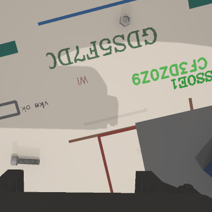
Input: Compute the x-y correction (tool frame, no approach) needed to point the gripper at the nut near (128,18).
Output: Jog 4.6 cm to the right and 12.1 cm up.
Input: How far are the gripper fingertips from the bolt near (23,161)?
Output: Close to 10.3 cm.
Input: What is the forward (approach-axis) distance from the jaw tips to the nut near (128,18)?
Output: The nut near (128,18) is 8.1 cm ahead.
